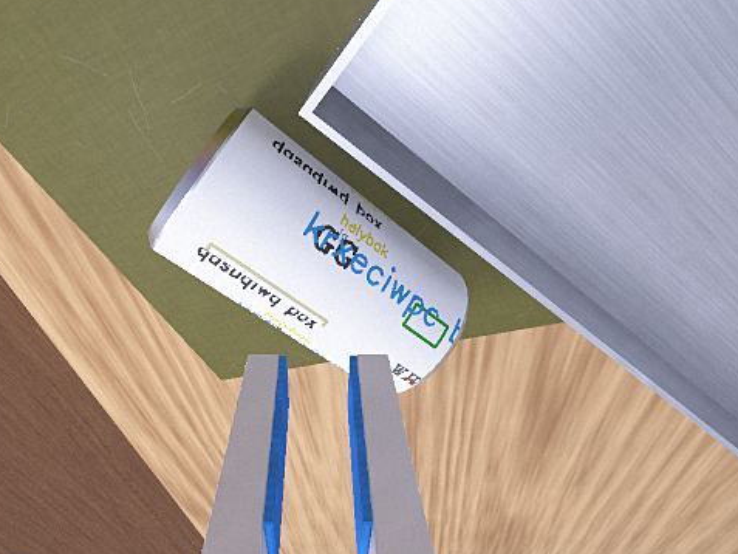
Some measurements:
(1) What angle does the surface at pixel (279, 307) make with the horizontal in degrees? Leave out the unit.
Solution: 5
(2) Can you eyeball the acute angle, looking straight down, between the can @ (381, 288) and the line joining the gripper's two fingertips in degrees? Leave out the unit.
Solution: 37
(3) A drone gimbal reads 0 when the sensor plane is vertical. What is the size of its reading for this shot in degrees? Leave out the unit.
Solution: 48
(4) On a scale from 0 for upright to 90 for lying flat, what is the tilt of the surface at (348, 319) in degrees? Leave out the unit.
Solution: 71
